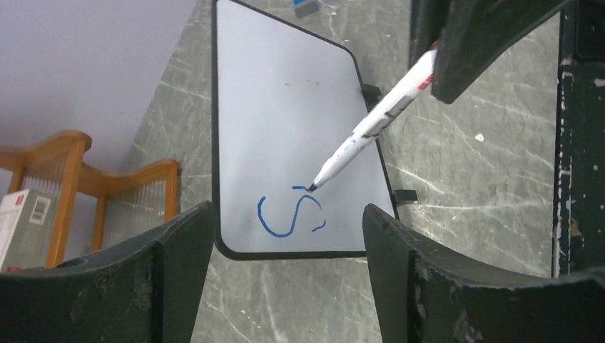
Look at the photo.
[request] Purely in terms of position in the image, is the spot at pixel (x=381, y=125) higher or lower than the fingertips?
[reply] The spot at pixel (x=381, y=125) is higher in the image.
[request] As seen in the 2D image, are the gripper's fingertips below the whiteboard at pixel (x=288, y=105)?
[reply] Yes.
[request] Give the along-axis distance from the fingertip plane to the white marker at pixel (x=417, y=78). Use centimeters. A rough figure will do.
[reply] I'd say 3 centimeters.
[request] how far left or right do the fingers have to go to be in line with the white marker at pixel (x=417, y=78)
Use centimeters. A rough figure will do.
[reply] Roughly 5 centimeters right.
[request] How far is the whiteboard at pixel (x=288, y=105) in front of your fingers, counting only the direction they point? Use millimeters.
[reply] 184 millimeters forward.
